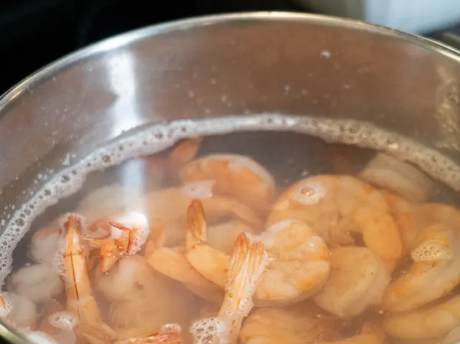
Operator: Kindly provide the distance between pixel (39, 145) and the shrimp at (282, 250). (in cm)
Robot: 11.6 cm.
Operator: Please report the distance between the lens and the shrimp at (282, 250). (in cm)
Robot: 45.4 cm.
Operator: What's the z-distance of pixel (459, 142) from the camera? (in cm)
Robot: 50.4 cm.
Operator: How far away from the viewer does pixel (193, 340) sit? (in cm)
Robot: 42.8 cm.
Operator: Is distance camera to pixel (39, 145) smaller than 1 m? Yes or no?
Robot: Yes.
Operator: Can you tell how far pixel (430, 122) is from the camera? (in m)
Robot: 0.509 m.
